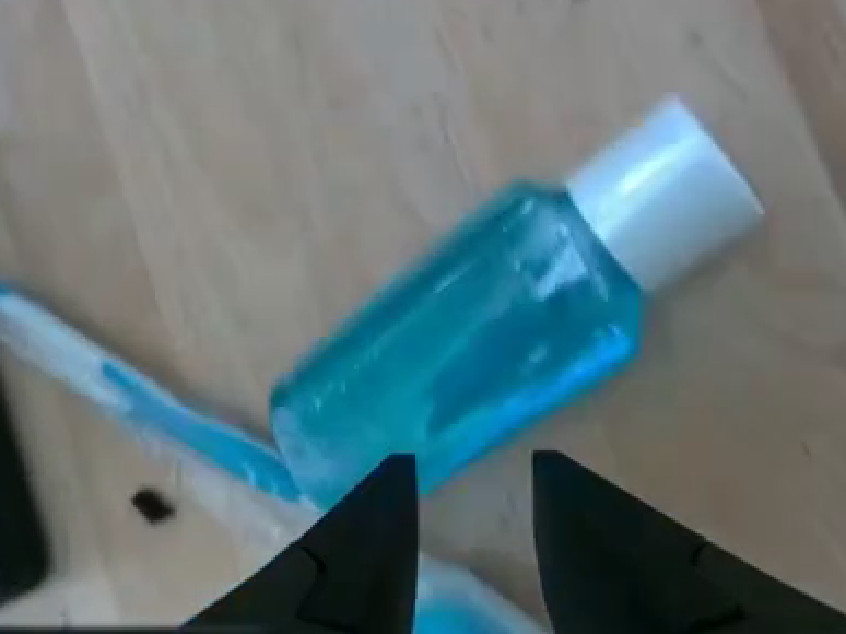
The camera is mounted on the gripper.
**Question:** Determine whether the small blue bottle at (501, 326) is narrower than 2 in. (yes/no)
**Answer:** Yes

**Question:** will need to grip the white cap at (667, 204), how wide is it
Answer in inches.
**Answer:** 0.8

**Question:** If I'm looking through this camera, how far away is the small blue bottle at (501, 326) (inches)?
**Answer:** 4.6

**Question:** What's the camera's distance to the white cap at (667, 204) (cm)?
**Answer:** 10.6

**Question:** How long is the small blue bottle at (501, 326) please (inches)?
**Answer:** 3.7

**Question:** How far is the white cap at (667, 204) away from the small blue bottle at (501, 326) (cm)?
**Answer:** 3.2

